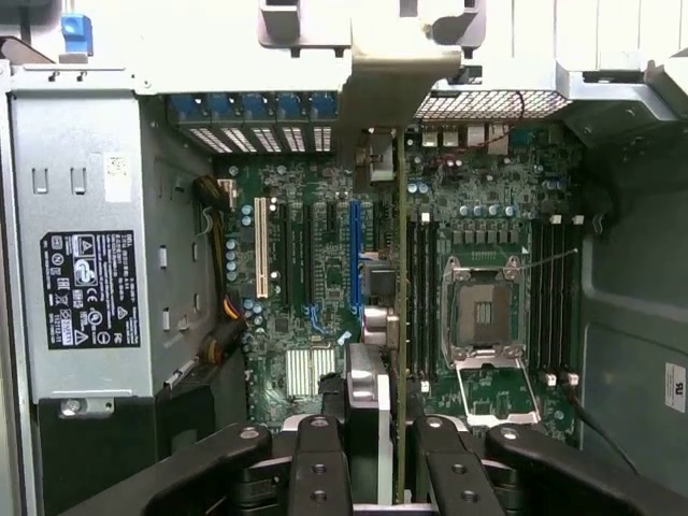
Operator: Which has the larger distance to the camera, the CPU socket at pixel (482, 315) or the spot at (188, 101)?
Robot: Probably the CPU socket at pixel (482, 315).
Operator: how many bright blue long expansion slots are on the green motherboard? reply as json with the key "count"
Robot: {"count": 1}
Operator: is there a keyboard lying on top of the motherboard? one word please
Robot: no
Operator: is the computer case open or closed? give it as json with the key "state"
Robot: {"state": "open"}
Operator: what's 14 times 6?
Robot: 14 times 6 is 84.
